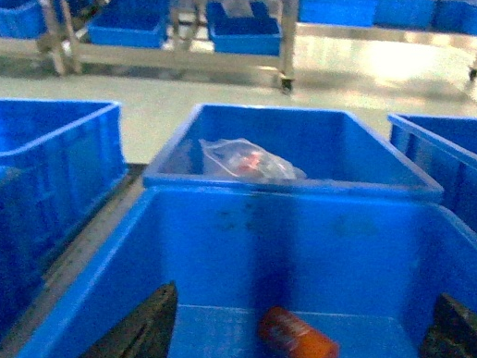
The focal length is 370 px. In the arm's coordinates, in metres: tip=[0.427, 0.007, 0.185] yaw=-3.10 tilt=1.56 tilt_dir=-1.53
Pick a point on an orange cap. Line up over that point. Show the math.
Orange cap: pixel (300, 343)
Spot straight below the gripper: below the picture
Error right in the picture: about 0.046 m
Error up in the picture: about 0.185 m
Picture right, in the arm's axes = (cos(yaw), sin(yaw)) = (cos(-3.10), sin(-3.10)) = (-0.999, -0.042)
Picture up, in the arm's axes = (-sin(yaw), cos(yaw)) = (0.042, -0.999)
Move = error right * picture right + error up * picture up = 0.046 * (-0.999, -0.042) + 0.185 * (0.042, -0.999) = (-0.038, -0.187) m
Target = tip + move = (0.427, 0.007) + (-0.038, -0.187) = (0.389, -0.180) m
Length of the move = sqrt((-0.038)^2 + (-0.187)^2) = 0.191 m
Lined up already (within 0.02 m)? 0.191 >= 0.02, so no
